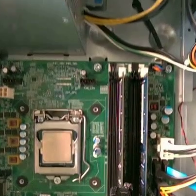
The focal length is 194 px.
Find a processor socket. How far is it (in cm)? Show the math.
Position in the image: (56, 147)
Endpoints: (56, 130), (56, 163)
Size in the image = 163 - 130 = 33 px
True size ~ 3.3 cm
Depth = focal length * true size / size in the image = 194 * 3.3 / 33 = 19.4 cm
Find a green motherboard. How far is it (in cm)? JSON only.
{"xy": [65, 82], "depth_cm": 19.8}
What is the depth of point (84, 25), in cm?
18.7
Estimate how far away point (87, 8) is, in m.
0.207
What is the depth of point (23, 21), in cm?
13.3
